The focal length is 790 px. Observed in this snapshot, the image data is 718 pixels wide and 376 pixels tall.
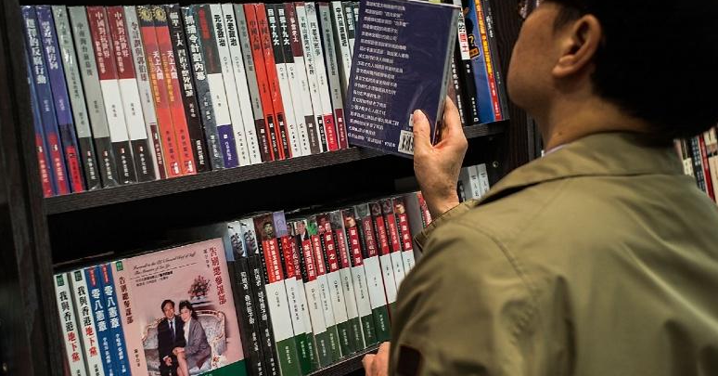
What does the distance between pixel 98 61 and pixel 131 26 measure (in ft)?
0.26

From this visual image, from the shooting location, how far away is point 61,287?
3.49 feet

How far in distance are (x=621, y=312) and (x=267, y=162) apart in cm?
65

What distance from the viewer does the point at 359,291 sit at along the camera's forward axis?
1445mm

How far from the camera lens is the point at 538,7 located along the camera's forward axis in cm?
94

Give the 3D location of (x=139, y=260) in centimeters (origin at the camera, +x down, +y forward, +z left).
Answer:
(11, 115, 33)

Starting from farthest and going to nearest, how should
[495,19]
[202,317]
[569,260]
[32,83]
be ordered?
[495,19] > [202,317] > [32,83] > [569,260]

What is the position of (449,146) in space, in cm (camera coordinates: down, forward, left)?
(-7, 134, -15)

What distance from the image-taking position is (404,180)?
5.38ft

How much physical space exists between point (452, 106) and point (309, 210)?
1.04 feet

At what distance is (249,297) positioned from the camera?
4.20 ft

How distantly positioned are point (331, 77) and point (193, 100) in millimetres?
291

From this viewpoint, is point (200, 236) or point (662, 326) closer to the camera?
point (662, 326)

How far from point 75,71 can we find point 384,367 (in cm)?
59

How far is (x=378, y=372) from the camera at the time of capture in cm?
107

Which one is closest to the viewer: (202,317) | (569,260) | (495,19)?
(569,260)

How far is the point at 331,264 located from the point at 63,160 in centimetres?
53

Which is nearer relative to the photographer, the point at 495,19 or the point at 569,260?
the point at 569,260

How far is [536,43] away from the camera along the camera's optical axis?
94 cm

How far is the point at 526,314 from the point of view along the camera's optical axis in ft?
2.46

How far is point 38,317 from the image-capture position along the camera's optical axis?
3.22ft

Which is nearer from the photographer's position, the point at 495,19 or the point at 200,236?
the point at 200,236

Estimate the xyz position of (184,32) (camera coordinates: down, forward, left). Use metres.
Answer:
(-0.24, 1.21, 0.27)
